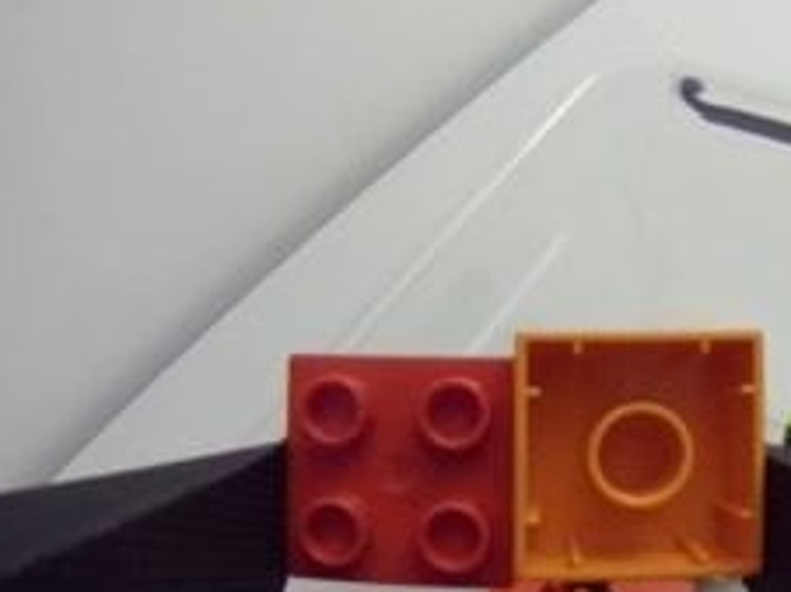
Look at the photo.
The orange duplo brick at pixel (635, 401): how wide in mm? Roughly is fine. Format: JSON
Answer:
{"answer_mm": 32}
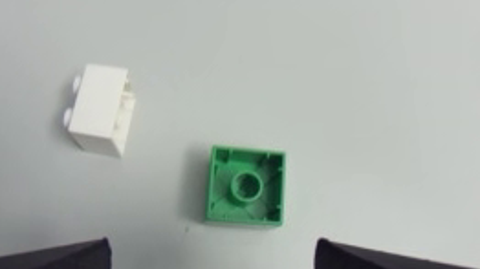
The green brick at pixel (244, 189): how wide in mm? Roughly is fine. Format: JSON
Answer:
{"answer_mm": 33}
